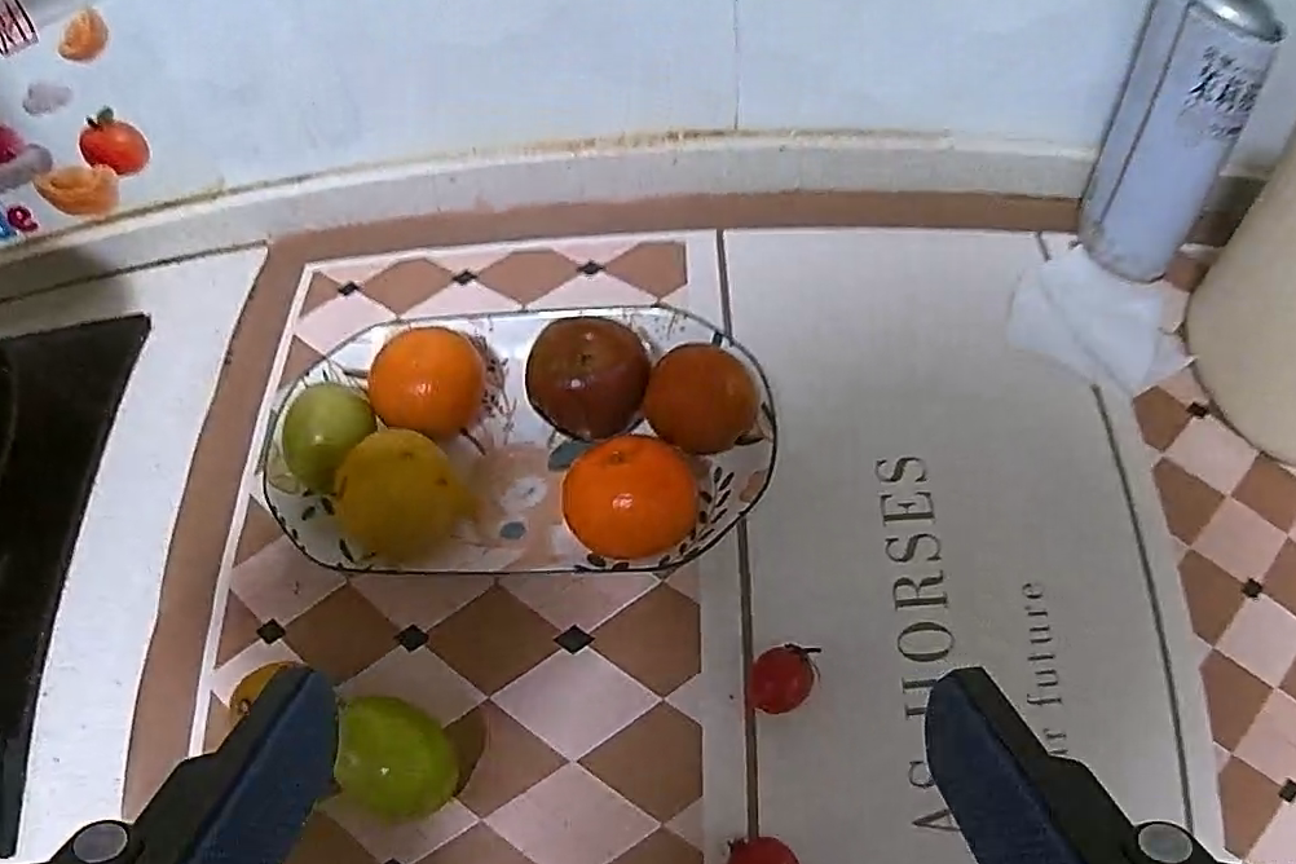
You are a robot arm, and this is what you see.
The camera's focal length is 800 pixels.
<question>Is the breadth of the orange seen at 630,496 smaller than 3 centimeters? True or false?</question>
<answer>False.</answer>
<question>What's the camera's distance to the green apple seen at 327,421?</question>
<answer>Looks like 39.4 centimeters.</answer>
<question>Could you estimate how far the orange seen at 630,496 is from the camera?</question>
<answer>The depth is 35.7 centimeters.</answer>
